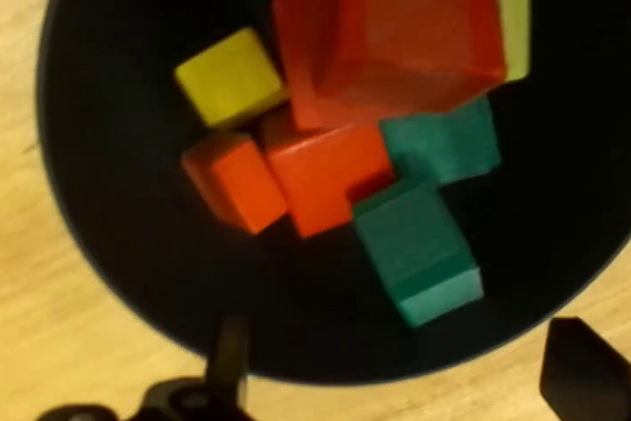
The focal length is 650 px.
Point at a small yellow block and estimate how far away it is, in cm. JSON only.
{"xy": [231, 79], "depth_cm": 20.0}
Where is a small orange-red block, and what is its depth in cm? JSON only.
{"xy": [242, 183], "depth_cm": 20.3}
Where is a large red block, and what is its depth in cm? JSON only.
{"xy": [417, 38], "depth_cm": 15.0}
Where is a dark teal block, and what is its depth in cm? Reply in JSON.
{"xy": [449, 143], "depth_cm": 20.9}
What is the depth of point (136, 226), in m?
0.204
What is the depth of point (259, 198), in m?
0.207
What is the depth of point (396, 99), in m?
0.177
